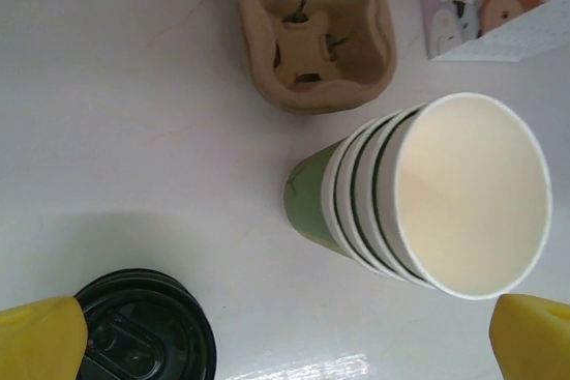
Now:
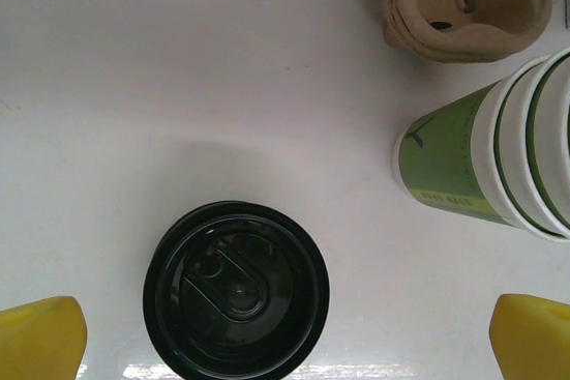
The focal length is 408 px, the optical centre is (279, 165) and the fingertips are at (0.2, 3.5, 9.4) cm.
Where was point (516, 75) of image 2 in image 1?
[349, 139]
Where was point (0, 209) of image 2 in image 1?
out of view
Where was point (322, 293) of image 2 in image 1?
[209, 348]
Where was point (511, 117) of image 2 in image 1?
[342, 183]
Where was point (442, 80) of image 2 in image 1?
[317, 123]
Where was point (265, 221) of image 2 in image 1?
[150, 290]
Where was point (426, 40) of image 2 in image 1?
[287, 102]
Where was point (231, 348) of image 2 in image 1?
out of view
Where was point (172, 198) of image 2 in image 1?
[69, 273]
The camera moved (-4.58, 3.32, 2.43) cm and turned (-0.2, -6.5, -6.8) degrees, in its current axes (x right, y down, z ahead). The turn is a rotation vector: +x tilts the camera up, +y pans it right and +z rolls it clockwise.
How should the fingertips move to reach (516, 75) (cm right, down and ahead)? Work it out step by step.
In image 1: (349, 139)
Lens distortion: small
Corrected for the turn = (349, 139) rotated by (0.2, 6.5, 6.8) degrees = (400, 148)
Parallax in x = 400 − 516 = -116 px
Pixels from centre = 400 − 279 = 121 px
Depth = (focal length × move right − pixels from centre × move ahead) / parallax = (408 × (-4.58) − 121 × 2.43) / (-116) = (-1868.64 − 294.03) / (-116) = -2162.67 / (-116) = 18.6 cm
Right of the camera = (x − centre x) × depth / focal length = (516 − 279) × 18.6 / 408 = 10.8 cm
Down from the camera = (y − centre y) × depth / focal length = (75 − 165) × 18.6 / 408 = -4.1 cm
From the fingertips = (right, down, depth) − fingertips = (10.8, -4.1, 18.6) − (0.2, 3.5, 9.4) = (10.6, -7.6, 9.2) cm
Between the fingers? no
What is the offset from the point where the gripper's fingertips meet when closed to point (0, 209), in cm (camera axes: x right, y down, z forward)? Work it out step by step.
In image 1: out of view, so can't triangulate
Depth ≈ 22.5 cm
Right of the camera ≈ -15.6 cm
Down from the camera ≈ 2.5 cm
From the fingertips = (right, down, depth) − fingertips = (-15.6, 2.5, 22.5) − (0.2, 3.5, 9.4) = (-15.8, -1.0, 13.1) cm
Between the fingers? no
